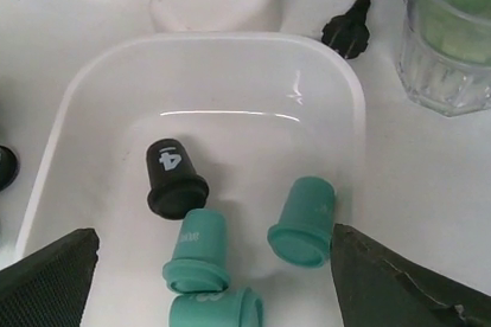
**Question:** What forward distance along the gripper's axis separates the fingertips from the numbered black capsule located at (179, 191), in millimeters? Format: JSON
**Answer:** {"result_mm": 84}

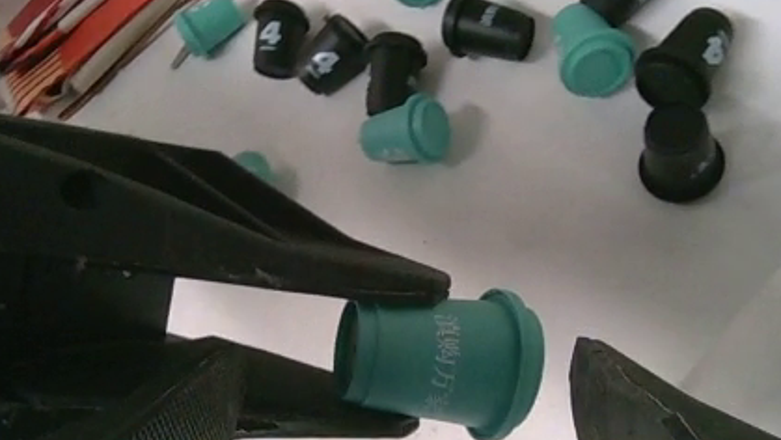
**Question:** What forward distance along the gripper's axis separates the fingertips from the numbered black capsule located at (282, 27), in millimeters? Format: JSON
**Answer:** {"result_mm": 329}

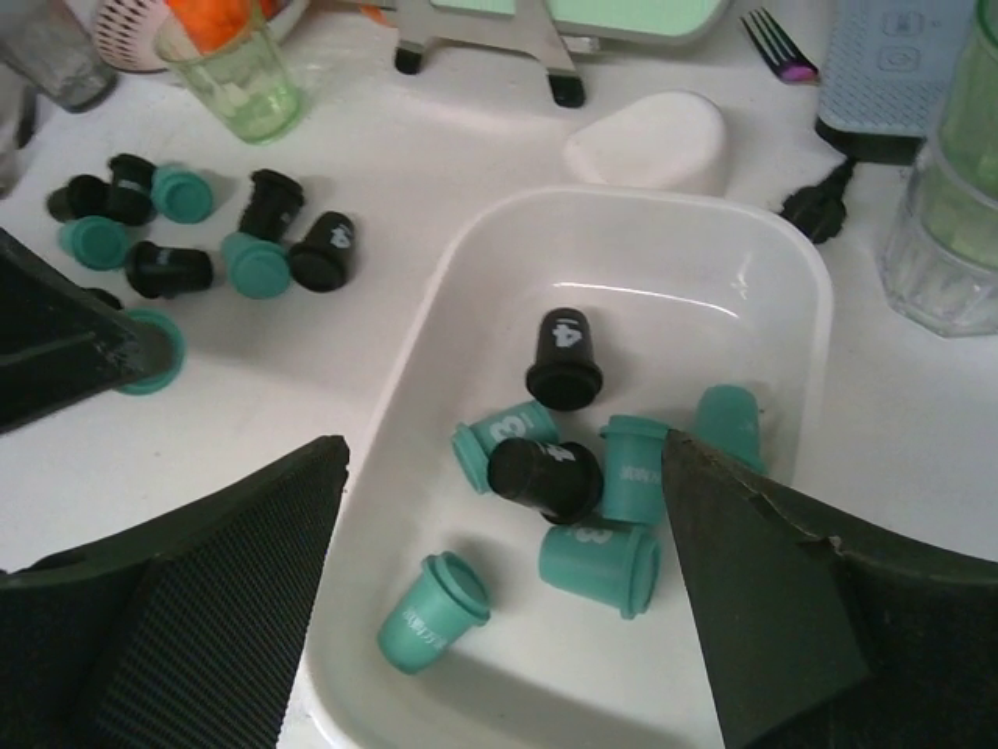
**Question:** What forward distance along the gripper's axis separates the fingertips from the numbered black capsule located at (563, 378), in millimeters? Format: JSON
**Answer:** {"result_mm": 98}

